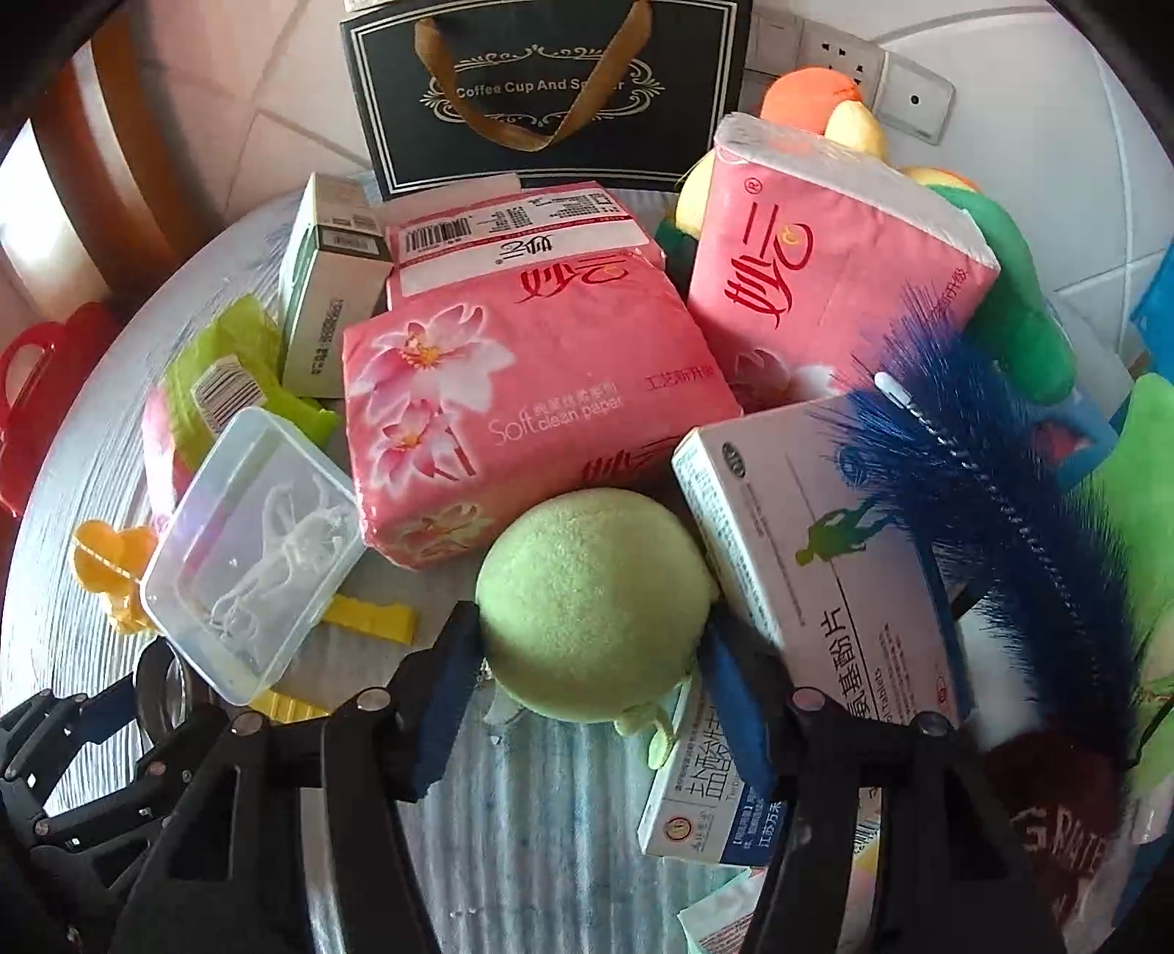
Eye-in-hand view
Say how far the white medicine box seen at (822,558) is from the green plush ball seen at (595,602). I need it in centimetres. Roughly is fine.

6 centimetres

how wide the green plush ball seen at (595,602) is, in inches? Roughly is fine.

2 inches

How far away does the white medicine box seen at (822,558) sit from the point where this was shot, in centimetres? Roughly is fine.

10 centimetres

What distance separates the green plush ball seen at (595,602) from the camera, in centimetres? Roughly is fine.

10 centimetres

